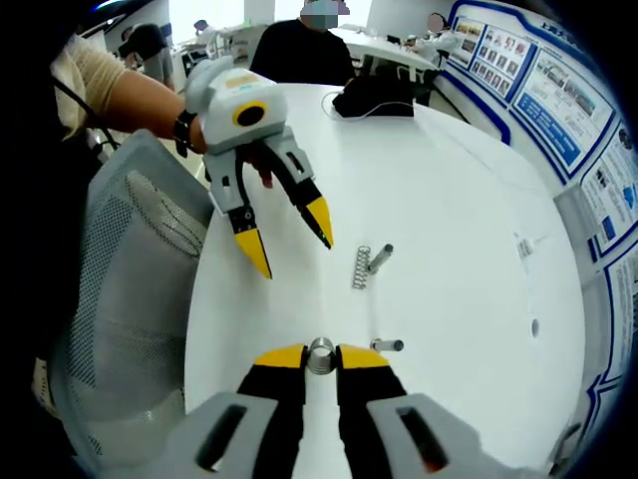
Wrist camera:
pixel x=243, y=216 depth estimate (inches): 6.8
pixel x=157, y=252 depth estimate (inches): 8.9
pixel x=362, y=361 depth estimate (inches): 3.3
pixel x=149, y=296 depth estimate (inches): 7.4
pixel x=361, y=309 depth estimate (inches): 9.2
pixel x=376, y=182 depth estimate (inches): 12.8
